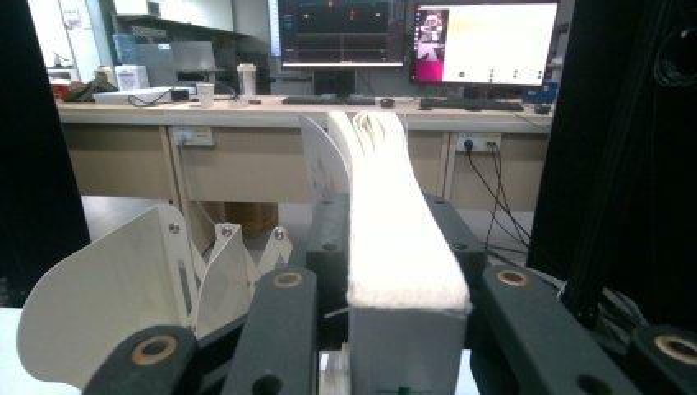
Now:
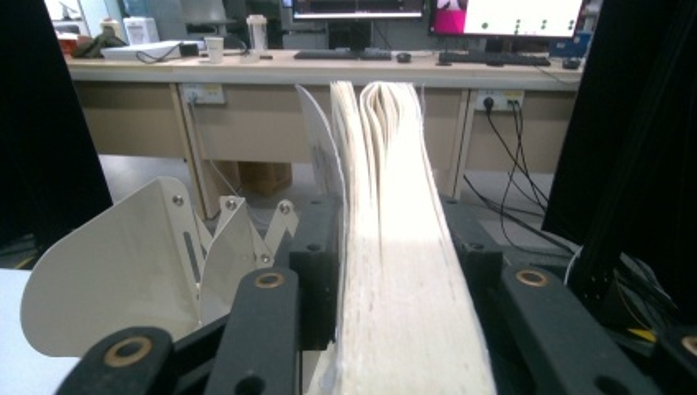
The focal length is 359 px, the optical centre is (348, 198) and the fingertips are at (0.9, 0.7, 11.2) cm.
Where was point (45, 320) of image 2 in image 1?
[40, 346]
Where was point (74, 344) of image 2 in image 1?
[68, 370]
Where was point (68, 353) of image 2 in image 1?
[62, 377]
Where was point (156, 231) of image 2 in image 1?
[150, 260]
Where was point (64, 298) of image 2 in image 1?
[60, 324]
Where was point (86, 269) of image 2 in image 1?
[81, 294]
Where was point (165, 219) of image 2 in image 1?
[160, 247]
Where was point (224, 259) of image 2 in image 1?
[217, 287]
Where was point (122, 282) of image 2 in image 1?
[114, 310]
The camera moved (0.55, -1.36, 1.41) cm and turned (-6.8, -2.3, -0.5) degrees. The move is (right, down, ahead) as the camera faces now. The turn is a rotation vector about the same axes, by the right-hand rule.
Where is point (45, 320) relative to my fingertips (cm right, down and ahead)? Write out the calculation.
In image 1: (40, 346)
Lens distortion: small
Corrected for the turn = (40, 346) rotated by (6.8, 2.3, 0.5) degrees = (74, 292)
Disparity in x = 74 − 45 = 29 px
Pixels from centre = 74 − 348 = -274 px
Depth = (focal length × move right − pixels from centre × move ahead) ÷ disparity = (359 × 0.55 − (-274) × 1.41) ÷ 29 = (197.45 − (-386.34)) ÷ 29 = 583.79 ÷ 29 = 20.1 cm
Right of the camera ≈ -17.2 cm
Down from the camera ≈ 6.9 cm
Offset = (right, down, depth) − fingertips = (-17.2, 6.9, 20.1) − (0.9, 0.7, 11.2) = (-18.1, 6.2, 8.9) cm
Between the fingers? no
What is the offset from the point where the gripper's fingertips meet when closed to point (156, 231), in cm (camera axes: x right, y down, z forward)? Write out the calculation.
In image 1: (150, 260)
Lens distortion: small
Corrected for the turn = (150, 260) rotated by (6.8, 2.3, 0.5) degrees = (170, 214)
Disparity in y = 214 − 231 = -17 px
Pixels from centre = 214 − 198 = 16 px
Depth = (focal length × move down − pixels from centre × move ahead) ÷ disparity = (359 × (-1.36) − 16 × 1.41) ÷ (-17) = (-488.24 − 22.56) ÷ (-17) = -510.8 ÷ (-17) = 30.0 cm
Right of the camera = (x − centre x) × depth ÷ focal length = (156 − 348) × 30.0 ÷ 359 = -16.0 cm
Down from the camera = (y − centre y) × depth ÷ focal length = (231 − 198) × 30.0 ÷ 359 = 2.8 cm
Offset = (right, down, depth) − fingertips = (-16.0, 2.8, 30.0) − (0.9, 0.7, 11.2) = (-16.9, 2.1, 18.8) cm
Between the fingers? no
